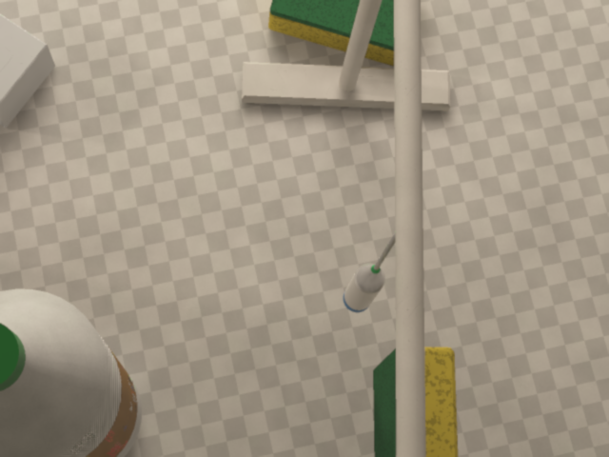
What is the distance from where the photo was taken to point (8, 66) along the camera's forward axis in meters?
0.780

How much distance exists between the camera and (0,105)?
0.775 metres

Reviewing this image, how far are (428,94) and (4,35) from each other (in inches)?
12.55

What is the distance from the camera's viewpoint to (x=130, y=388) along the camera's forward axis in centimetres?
68.5

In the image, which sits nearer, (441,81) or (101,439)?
(101,439)

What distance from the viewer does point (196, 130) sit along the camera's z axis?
2.691ft

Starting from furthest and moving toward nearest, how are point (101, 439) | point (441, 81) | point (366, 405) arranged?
1. point (441, 81)
2. point (366, 405)
3. point (101, 439)

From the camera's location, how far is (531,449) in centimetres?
77.8

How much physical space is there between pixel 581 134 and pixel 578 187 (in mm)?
43

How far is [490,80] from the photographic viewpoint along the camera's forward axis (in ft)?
2.781

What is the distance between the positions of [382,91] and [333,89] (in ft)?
0.122

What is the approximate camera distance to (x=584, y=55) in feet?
2.817

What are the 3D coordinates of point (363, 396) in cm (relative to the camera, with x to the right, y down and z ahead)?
(4.2, 12.1, 77.9)

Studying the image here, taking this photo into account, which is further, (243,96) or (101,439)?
(243,96)

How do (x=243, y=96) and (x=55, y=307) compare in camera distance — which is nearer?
(x=55, y=307)

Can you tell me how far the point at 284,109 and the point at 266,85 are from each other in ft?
0.076

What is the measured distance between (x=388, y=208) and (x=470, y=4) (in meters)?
0.185

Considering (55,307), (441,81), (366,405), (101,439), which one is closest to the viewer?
(55,307)

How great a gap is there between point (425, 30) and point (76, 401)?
460 mm

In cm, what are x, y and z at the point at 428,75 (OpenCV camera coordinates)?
(9.6, -11.8, 83.2)

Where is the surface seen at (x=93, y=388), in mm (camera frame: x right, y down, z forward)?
(-103, 79, 530)

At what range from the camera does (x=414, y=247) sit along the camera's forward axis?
1.639 ft

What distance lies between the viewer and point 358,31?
72.3 cm
